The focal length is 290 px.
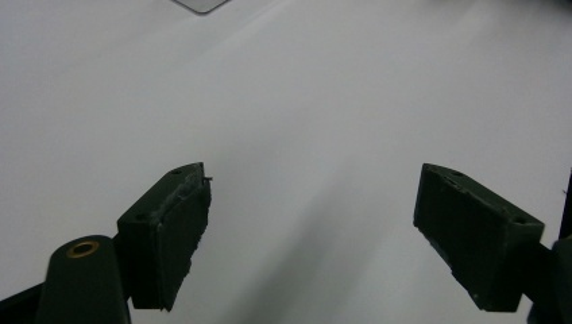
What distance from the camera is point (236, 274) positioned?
154mm

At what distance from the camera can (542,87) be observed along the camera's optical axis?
0.830 ft

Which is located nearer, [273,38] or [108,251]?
[108,251]

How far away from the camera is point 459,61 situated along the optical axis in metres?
0.26

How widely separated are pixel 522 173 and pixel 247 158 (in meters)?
0.19

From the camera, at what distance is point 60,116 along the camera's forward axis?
19.7 cm

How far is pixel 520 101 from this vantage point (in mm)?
241

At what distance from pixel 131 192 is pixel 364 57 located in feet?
0.69

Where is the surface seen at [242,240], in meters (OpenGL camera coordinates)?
(-0.025, -0.044, -0.164)

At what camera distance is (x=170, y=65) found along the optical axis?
23.0 centimetres

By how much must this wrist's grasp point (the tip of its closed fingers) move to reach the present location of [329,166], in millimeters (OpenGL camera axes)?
(19, 5, -81)

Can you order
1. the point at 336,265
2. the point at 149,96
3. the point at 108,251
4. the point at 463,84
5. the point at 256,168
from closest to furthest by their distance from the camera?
the point at 108,251 → the point at 336,265 → the point at 256,168 → the point at 149,96 → the point at 463,84

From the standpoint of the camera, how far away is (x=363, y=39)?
0.872 feet

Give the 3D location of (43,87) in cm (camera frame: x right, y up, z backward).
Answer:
(-17.4, 5.4, -20.9)

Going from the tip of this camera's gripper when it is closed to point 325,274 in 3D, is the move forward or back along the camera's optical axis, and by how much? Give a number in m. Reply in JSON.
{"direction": "forward", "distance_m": 0.045}

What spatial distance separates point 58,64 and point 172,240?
0.752 feet

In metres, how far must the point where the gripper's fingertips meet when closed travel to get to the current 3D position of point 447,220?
0.05

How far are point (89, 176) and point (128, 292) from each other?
140mm

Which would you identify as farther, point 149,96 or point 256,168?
point 149,96

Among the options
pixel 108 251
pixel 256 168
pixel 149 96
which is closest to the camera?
pixel 108 251

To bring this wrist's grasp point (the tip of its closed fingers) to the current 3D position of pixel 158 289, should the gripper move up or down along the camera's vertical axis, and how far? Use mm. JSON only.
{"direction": "down", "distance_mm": 22}

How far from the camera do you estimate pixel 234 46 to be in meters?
0.25

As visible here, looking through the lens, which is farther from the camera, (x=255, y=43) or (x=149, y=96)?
(x=255, y=43)

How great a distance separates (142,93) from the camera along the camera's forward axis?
0.21 meters

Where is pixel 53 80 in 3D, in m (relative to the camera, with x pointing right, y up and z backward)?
(-0.171, 0.060, -0.213)

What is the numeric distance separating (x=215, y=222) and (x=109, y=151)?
0.09m

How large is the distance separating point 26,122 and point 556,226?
350mm
